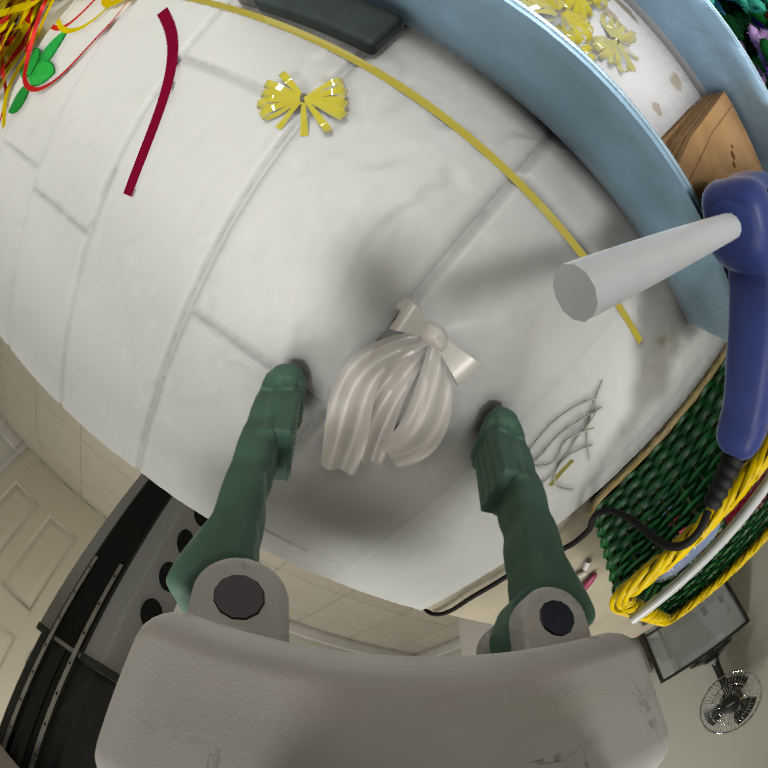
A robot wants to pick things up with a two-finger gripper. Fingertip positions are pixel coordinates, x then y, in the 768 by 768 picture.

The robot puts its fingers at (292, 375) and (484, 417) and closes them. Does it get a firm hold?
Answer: Yes

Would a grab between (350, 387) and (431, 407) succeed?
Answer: No

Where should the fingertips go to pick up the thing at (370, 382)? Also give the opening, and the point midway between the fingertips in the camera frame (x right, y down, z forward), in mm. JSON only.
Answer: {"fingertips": [[307, 376], [470, 418]], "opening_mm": 75, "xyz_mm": [3, 6, 140]}

